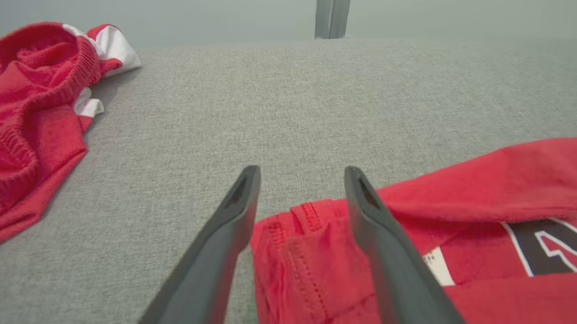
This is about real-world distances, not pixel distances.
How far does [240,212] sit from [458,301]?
0.374 feet

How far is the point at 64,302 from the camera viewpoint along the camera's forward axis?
11.9 cm

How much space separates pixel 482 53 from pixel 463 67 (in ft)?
0.20

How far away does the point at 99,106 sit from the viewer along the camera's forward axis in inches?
7.99

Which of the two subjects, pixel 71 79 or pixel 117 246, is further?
pixel 71 79

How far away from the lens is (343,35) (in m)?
0.61

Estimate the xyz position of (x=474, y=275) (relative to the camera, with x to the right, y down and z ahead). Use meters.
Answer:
(0.095, 0.058, 0.126)

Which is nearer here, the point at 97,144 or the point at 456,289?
the point at 456,289

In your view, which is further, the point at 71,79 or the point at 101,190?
the point at 71,79

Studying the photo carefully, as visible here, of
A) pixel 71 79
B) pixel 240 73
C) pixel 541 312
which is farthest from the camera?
pixel 240 73

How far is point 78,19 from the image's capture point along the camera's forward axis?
516mm

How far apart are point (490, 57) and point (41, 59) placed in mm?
442

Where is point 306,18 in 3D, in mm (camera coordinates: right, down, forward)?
(41, -326, 570)

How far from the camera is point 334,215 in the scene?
13.9 centimetres

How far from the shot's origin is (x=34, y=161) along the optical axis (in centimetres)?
14.9

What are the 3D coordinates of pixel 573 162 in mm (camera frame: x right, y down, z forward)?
(186, 0, 155)

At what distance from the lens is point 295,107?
0.686 feet

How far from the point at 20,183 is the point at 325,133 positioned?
190 millimetres

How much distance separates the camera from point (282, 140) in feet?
0.61

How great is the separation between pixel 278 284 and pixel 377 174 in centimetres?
9.2

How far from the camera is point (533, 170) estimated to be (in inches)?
6.13

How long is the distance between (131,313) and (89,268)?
35 millimetres

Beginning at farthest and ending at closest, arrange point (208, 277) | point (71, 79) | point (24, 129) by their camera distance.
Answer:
point (71, 79) → point (24, 129) → point (208, 277)
